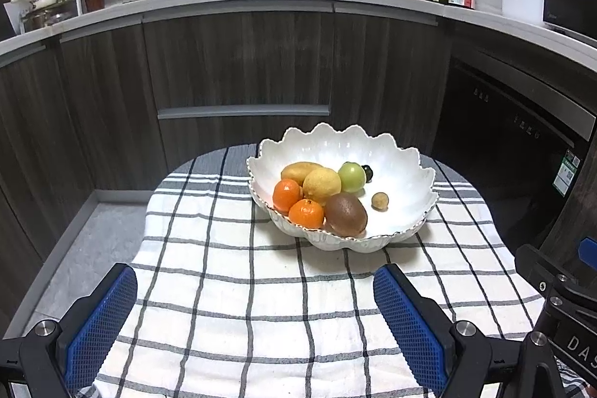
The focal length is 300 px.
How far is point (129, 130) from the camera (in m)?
1.020
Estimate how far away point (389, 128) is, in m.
0.959
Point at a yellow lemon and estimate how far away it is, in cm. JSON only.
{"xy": [322, 185], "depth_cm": 40.9}
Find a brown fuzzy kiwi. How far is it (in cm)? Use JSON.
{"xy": [346, 213], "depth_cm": 36.2}
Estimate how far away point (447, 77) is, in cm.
78.6
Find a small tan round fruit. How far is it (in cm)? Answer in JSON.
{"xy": [379, 201], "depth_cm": 41.6}
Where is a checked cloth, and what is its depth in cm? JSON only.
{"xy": [259, 338], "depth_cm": 27.8}
